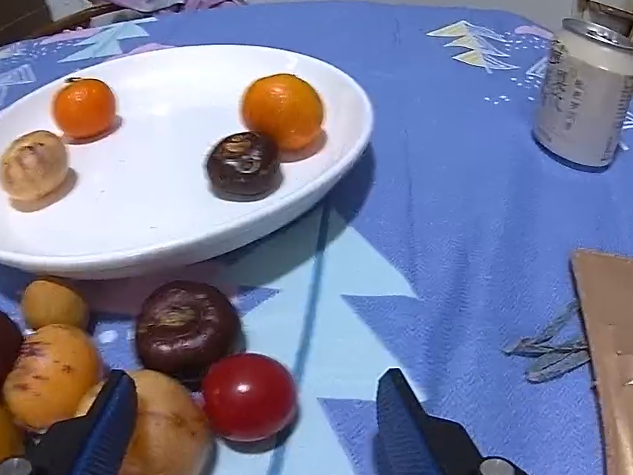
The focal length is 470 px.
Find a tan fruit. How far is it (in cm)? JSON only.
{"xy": [166, 446], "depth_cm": 12.3}
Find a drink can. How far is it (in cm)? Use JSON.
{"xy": [586, 98], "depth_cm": 22.4}
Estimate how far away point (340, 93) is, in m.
0.28
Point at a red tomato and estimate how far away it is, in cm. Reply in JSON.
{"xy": [249, 397], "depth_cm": 13.8}
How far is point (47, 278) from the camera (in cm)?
18.0
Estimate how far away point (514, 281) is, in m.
0.19
